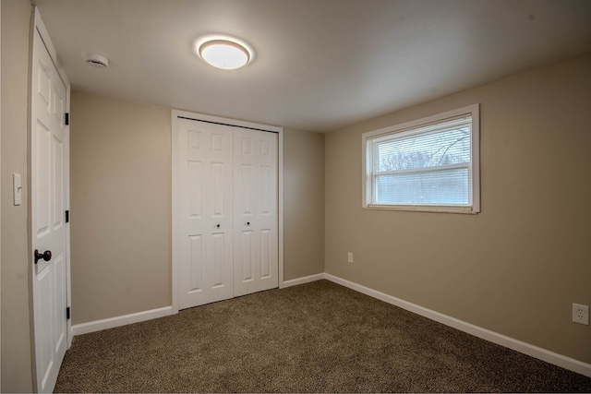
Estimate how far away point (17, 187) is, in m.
1.196
